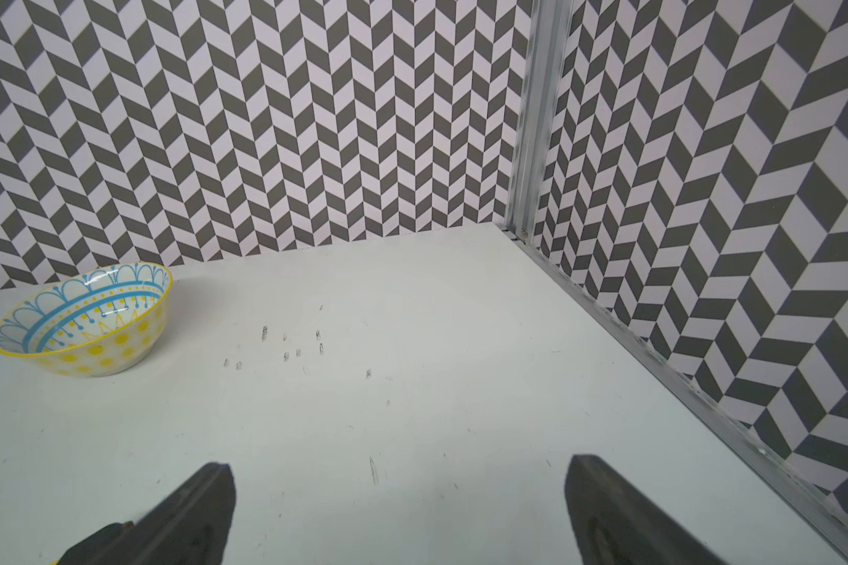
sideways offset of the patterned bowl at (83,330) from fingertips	left by 27.2 cm
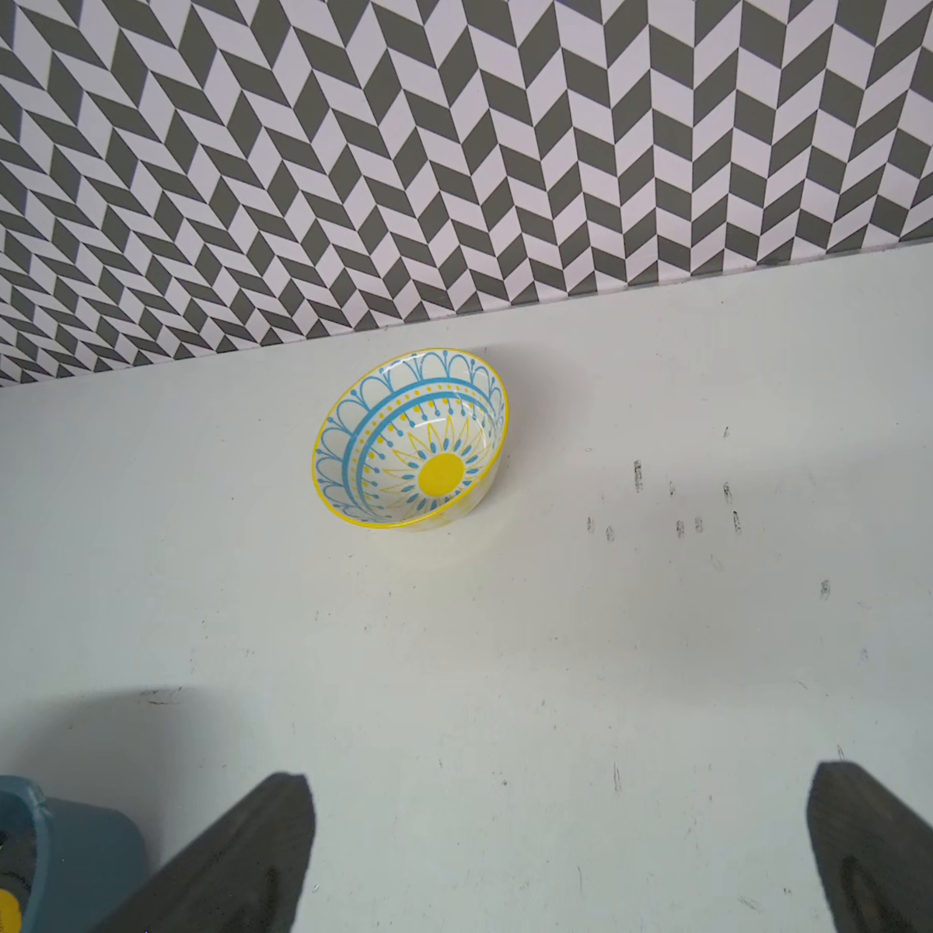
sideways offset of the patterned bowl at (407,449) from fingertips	left by 7.9 cm
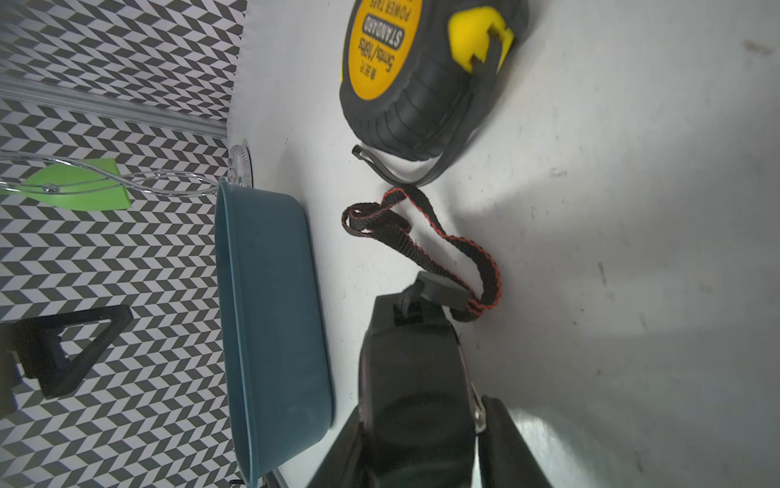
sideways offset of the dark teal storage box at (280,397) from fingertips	left by 9.2 cm
